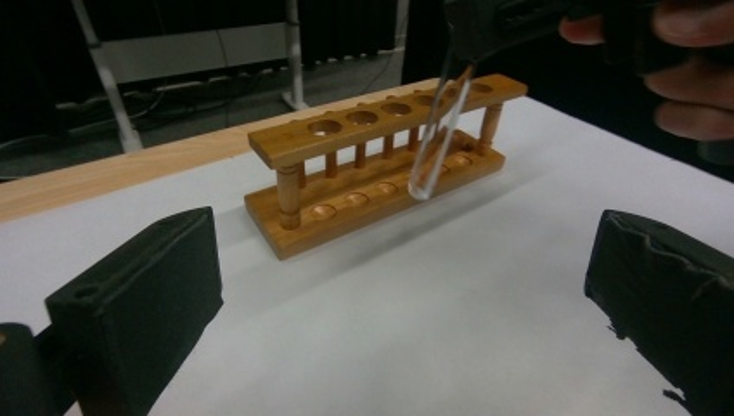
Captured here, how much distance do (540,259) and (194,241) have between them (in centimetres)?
26.8

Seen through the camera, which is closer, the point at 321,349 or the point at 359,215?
the point at 321,349

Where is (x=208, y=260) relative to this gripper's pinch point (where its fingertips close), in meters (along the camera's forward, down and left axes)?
(-0.033, 0.004, 0.044)

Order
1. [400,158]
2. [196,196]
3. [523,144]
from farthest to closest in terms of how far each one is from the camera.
[523,144] → [400,158] → [196,196]

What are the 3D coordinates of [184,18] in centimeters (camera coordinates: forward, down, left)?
(168.1, -85.8, 82.3)

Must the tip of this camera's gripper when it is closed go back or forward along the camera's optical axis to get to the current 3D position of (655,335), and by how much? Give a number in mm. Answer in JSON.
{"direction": "back", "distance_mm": 45}

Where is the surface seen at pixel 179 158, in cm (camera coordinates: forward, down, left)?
(39.9, -5.4, 20.0)

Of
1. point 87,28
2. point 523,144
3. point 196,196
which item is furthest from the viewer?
point 87,28

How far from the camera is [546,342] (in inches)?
9.01

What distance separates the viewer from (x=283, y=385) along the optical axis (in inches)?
7.87

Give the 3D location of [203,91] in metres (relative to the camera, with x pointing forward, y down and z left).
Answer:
(1.964, -0.618, 0.859)

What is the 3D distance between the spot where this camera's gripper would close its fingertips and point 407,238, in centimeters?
18.2

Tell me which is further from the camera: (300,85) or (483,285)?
(300,85)

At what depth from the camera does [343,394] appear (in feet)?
0.649

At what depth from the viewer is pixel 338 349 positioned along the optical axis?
8.58 inches

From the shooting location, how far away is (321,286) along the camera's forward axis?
0.252m

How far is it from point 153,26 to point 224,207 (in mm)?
1726

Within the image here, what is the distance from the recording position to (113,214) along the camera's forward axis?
297mm

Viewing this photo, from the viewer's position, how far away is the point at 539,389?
8.10 inches

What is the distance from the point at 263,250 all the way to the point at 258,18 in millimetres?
1981

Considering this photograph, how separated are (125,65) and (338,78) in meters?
1.130

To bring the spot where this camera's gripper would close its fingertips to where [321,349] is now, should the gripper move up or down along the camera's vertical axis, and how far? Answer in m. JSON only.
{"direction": "down", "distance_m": 0.074}

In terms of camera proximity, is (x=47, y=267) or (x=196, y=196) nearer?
(x=47, y=267)

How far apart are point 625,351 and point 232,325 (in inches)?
9.41

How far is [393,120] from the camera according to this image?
0.259m

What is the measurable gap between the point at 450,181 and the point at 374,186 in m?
0.071

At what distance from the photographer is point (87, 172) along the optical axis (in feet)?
1.214
